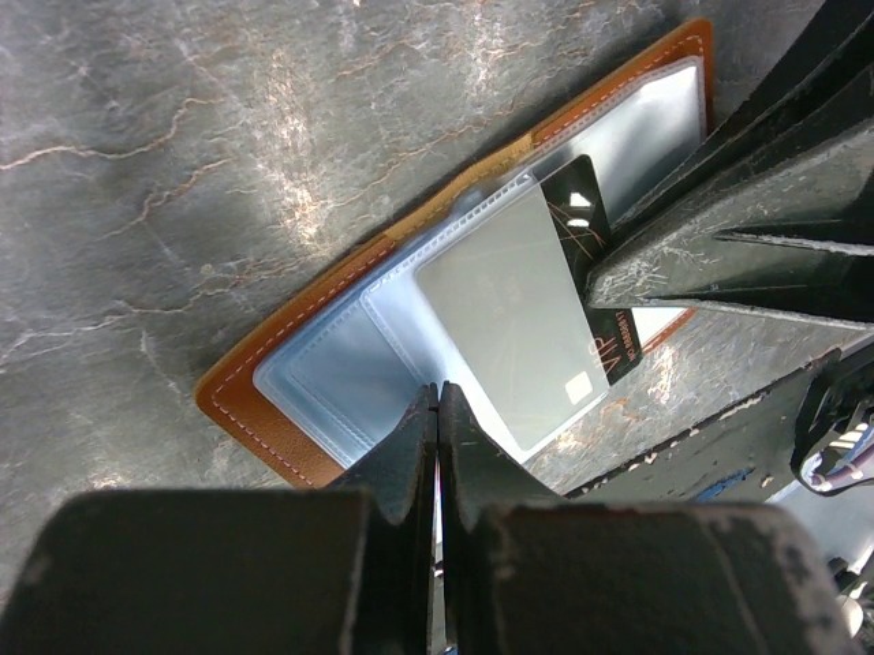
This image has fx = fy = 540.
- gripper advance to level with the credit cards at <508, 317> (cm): 1.8
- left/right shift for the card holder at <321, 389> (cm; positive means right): -2.9
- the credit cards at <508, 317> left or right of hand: right
